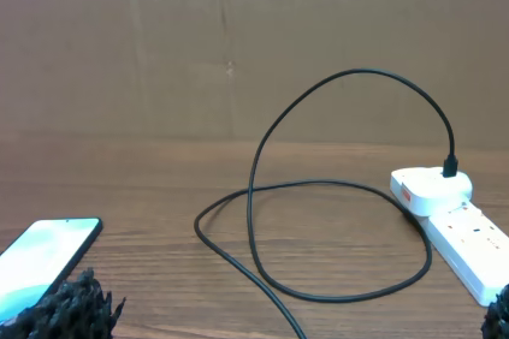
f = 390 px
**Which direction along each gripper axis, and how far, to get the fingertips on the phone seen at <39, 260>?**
259 mm to the left; 170 mm down; 221 mm forward

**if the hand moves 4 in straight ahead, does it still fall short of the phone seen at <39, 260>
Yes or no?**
yes

